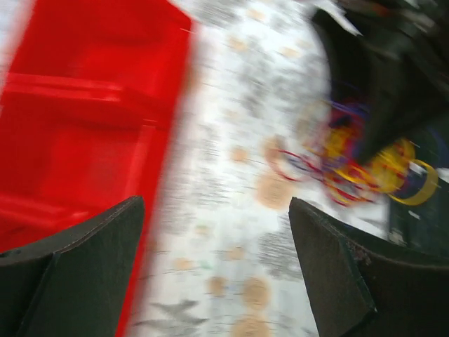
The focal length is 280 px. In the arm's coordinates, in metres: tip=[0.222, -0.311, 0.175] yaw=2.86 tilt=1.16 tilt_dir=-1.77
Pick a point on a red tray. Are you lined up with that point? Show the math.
Red tray: pixel (72, 109)
Where the gripper would land if lowered vertically: (243, 225)
Gap right in the picture ≈ -0.176 m
Gap up in the picture ≈ 0.119 m
Picture right, in the arm's axes = (cos(yaw), sin(yaw)) = (cos(2.86), sin(2.86)) = (-0.961, 0.278)
Picture up, in the arm's axes = (-sin(yaw), cos(yaw)) = (-0.278, -0.961)
Move = gap right × picture right + gap up × picture up = -0.176 × (-0.961, 0.278) + 0.119 × (-0.278, -0.961) = (0.136, -0.163) m
Goal = tip + move = (0.222, -0.311) + (0.136, -0.163) = (0.358, -0.474) m
Distance to move = √(0.136² + (-0.163)²) = 0.212 m
Lined up (within 0.02 m)? 0.212 ≥ 0.02, so no
